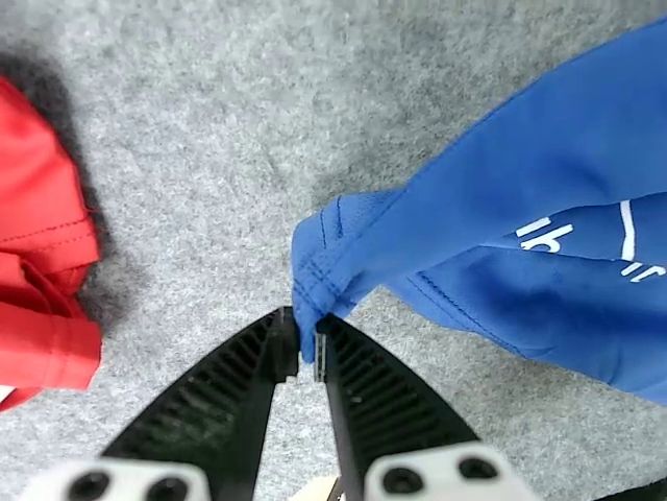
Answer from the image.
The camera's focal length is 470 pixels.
| the spot at (389, 381) depth estimate | 10.0 cm |
| camera range to the spot at (35, 72) | 16.7 cm |
| camera range to the spot at (204, 434) | 8.4 cm |
| the spot at (146, 64) depth estimate | 16.6 cm |
| viewer distance to the spot at (513, 248) | 18.5 cm |
| shallower of the spot at (274, 328) and the spot at (537, 261) | the spot at (274, 328) |
| the spot at (204, 434) to the spot at (537, 261) dist | 15.3 cm |
